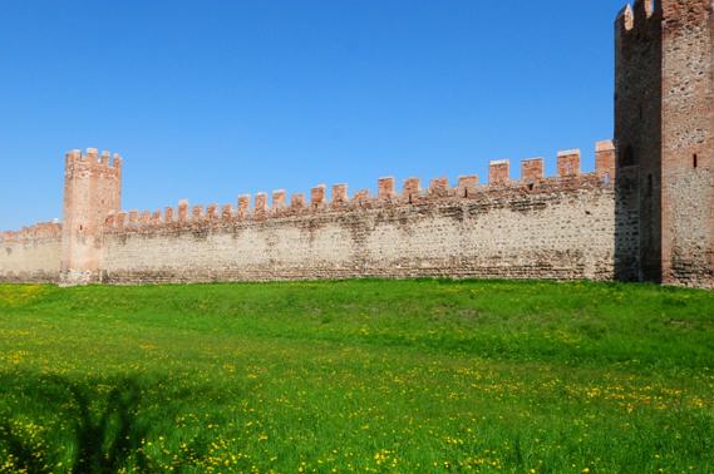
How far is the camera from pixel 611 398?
1020 cm

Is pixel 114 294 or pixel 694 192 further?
pixel 114 294

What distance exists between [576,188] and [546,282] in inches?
153

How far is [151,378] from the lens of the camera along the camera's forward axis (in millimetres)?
10395

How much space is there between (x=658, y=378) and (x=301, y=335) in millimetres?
10352

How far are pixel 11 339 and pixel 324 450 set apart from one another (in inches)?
512

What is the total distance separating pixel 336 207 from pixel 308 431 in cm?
2481

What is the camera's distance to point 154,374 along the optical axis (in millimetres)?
10803

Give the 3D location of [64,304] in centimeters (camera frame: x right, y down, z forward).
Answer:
(-1500, 347, 3092)

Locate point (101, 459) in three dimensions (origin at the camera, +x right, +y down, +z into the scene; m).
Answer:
(-2.69, 2.34, 6.33)

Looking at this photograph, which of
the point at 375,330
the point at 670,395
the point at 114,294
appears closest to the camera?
the point at 670,395

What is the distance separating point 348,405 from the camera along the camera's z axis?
29.4 feet

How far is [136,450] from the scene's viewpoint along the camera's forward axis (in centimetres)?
651

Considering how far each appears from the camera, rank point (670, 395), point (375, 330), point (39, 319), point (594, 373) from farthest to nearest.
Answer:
point (39, 319) > point (375, 330) > point (594, 373) > point (670, 395)

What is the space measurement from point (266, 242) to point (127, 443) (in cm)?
2742

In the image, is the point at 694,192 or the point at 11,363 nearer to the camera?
the point at 11,363

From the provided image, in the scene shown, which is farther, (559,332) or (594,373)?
(559,332)

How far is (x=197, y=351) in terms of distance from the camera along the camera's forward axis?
48.0ft

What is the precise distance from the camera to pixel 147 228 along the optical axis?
39189 mm

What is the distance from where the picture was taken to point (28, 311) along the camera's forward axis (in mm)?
28454

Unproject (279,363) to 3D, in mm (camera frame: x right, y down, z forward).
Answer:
(-1679, 2690, 13249)

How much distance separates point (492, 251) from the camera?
27450 millimetres

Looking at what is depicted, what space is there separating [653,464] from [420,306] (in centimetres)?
1544
